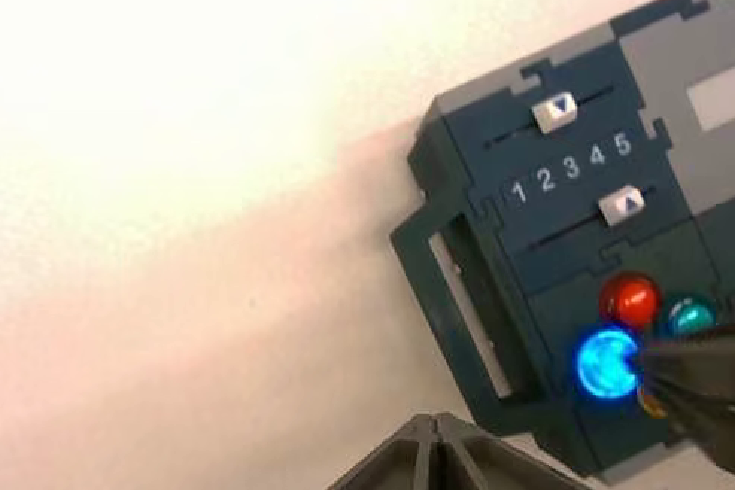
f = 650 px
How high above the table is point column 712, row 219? Roughly 0.086 meters.
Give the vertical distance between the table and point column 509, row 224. Roughly 0.086 meters.
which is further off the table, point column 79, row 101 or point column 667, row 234 Point column 667, row 234.
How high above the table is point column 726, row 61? Roughly 0.085 meters.
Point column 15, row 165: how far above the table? Roughly 0.000 meters.
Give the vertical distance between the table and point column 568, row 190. Roughly 0.086 meters.
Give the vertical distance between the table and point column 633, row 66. Roughly 0.085 meters.
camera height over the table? Roughly 0.405 meters.
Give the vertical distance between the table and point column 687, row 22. Roughly 0.085 meters.
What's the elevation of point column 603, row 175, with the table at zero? Roughly 0.086 meters.
